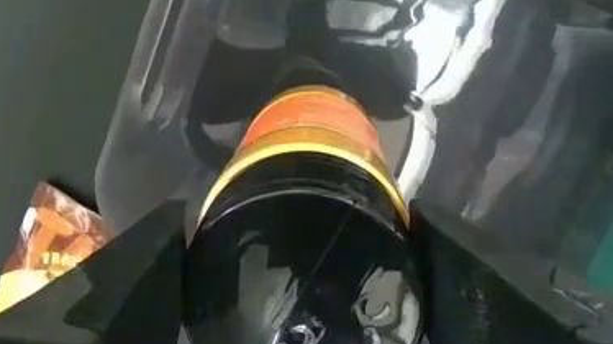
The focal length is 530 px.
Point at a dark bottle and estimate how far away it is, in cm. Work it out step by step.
Position in the image: (302, 280)
Opposite edges: (186, 269), (408, 231)
Span in the image = √((408 − 186)² + (269 − 231)²) = 225 px
Physical span ≈ 3.8 cm
Depth = focal length × physical span ÷ span in the image = 530 × 3.8 ÷ 225 = 9.0 cm
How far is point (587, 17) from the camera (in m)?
0.214
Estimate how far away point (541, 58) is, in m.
0.219
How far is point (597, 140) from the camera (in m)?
0.224
